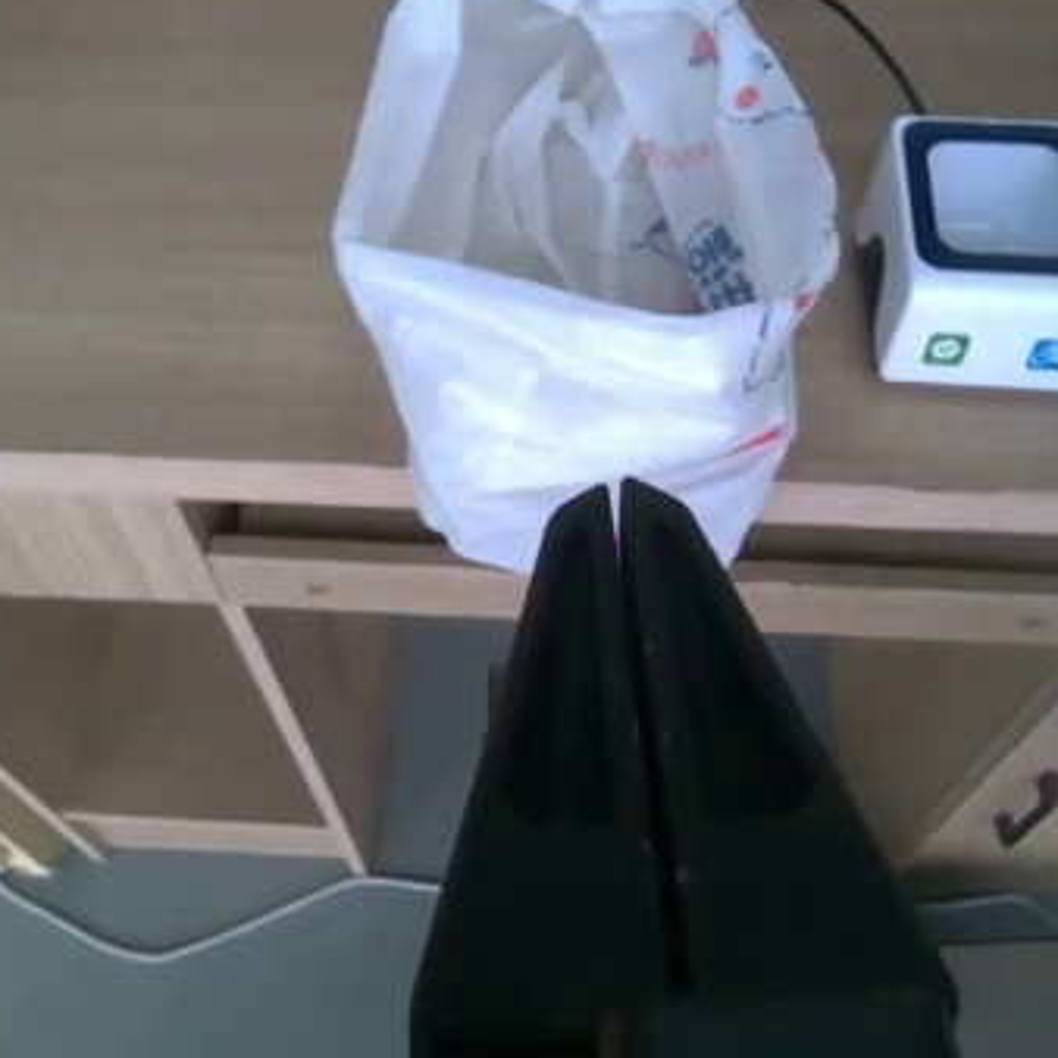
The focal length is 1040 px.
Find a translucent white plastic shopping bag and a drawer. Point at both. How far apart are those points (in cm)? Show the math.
Translucent white plastic shopping bag: pixel (586, 242), depth ≈ 53.8 cm
Drawer: pixel (70, 546), depth ≈ 55.1 cm
Difference across the image ≈ 31.6 cm
Depth difference = 55.1 − 53.8 = 1.3 cm
Distance = √(difference across the image² + depth difference²) = √(31.6² + 1.3²) = 31.6 cm
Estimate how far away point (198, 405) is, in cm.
48.0
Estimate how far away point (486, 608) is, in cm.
58.9
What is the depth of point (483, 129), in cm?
54.5
